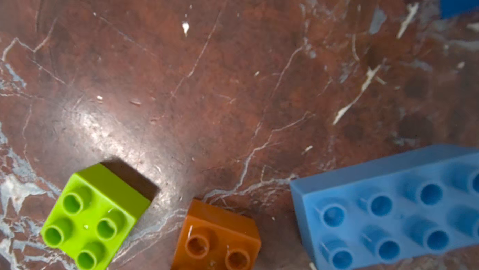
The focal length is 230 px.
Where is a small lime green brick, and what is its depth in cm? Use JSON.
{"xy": [93, 217], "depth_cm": 9.6}
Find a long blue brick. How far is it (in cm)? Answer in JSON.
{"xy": [396, 208], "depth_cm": 8.4}
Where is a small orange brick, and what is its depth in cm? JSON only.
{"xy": [214, 253], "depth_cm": 9.2}
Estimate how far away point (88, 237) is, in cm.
9.7
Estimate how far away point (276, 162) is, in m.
0.105
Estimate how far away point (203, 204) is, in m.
0.106
